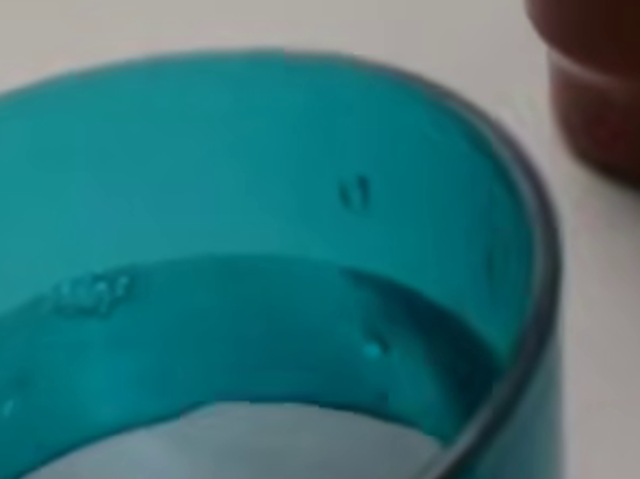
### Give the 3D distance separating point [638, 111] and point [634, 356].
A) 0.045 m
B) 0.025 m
A

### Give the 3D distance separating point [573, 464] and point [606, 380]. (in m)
0.017 m

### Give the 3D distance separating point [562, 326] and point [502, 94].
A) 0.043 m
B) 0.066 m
B

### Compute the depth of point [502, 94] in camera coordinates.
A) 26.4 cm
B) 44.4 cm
A

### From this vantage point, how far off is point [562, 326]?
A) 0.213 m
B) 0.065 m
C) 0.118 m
A

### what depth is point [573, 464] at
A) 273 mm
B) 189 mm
B

